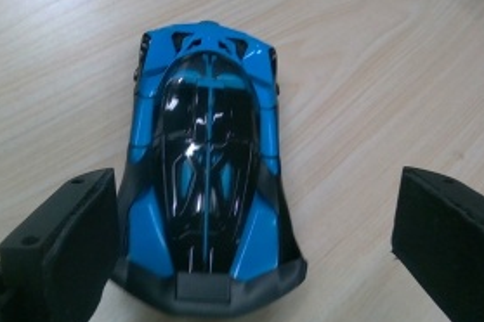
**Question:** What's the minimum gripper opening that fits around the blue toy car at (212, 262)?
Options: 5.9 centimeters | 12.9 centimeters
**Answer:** 5.9 centimeters

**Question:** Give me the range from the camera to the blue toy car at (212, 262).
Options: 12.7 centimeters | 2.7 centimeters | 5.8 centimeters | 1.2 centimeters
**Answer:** 12.7 centimeters

